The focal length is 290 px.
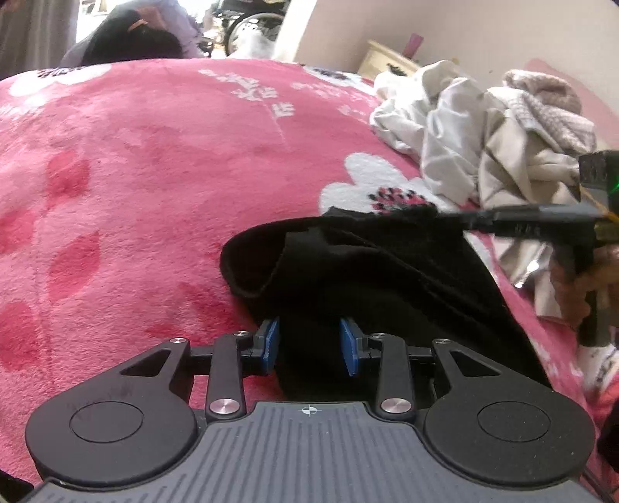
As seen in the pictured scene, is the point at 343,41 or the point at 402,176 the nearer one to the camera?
the point at 402,176

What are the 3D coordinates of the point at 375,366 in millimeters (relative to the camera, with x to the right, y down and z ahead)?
(21, 38, 92)

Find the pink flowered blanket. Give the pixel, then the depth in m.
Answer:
(155, 174), 0.218 m

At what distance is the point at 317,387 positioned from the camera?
0.146 meters

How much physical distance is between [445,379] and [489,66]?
182.3 centimetres

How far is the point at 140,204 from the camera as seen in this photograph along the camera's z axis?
19.4cm

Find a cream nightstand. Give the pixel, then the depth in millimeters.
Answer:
[391, 58], 1256 millimeters

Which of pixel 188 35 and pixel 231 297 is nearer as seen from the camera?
pixel 231 297

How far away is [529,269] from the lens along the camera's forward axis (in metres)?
0.304

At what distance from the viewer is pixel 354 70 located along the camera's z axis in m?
1.506

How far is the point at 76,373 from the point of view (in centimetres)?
10.8

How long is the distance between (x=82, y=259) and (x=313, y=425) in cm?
18.1

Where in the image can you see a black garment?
(379,271)

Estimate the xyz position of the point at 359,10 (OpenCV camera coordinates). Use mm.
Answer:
(269, -1363, 1180)

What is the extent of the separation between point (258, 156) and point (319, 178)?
6.8 cm

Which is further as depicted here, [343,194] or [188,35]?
[188,35]

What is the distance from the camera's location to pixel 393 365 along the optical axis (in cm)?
8.0

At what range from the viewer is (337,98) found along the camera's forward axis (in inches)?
18.46

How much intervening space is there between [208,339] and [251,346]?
6.5 cm

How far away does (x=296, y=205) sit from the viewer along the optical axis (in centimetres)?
25.6
